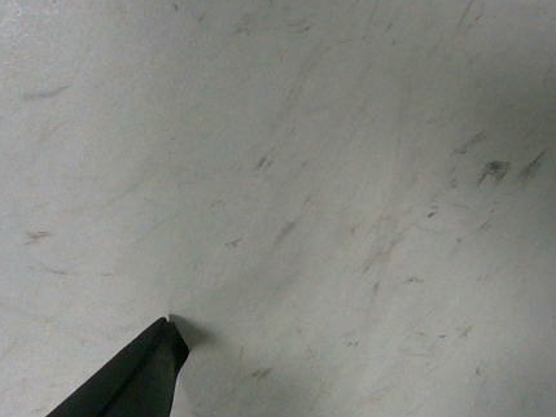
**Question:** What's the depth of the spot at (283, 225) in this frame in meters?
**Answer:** 0.099

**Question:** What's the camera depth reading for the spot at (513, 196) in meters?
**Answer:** 0.099

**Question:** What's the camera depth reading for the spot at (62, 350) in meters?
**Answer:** 0.105

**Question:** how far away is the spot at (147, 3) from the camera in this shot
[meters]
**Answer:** 0.086

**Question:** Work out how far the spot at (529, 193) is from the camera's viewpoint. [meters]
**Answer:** 0.099

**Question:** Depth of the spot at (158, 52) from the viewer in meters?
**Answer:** 0.089

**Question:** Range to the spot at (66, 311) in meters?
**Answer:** 0.102

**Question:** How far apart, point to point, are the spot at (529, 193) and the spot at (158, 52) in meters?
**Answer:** 0.075

